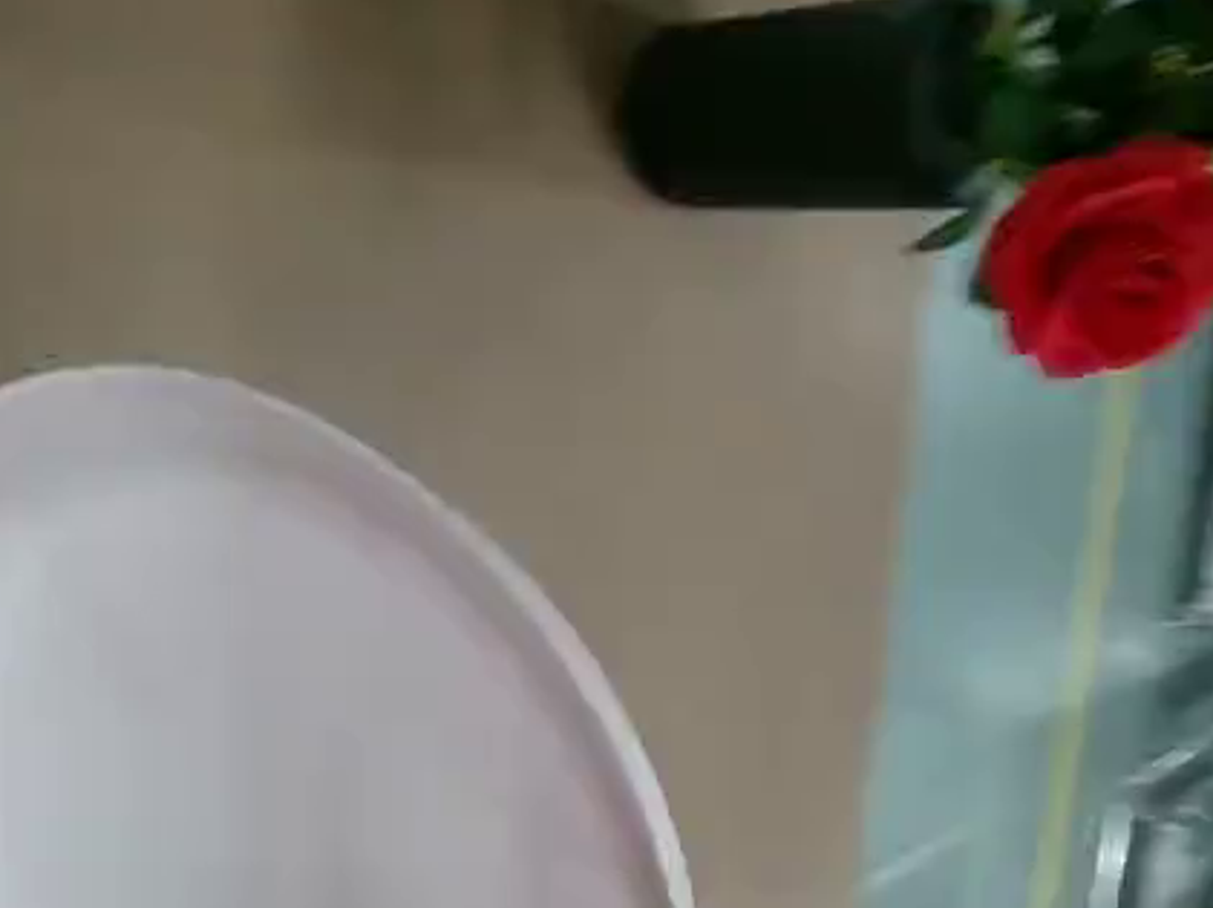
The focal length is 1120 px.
Input: To retreat from the black vase, should a gripper at the image's centre head left or right in the picture?
Output: left
Input: To reach the black vase from the image centre, should the gripper move away from or towards the image's left edge?
Output: away from
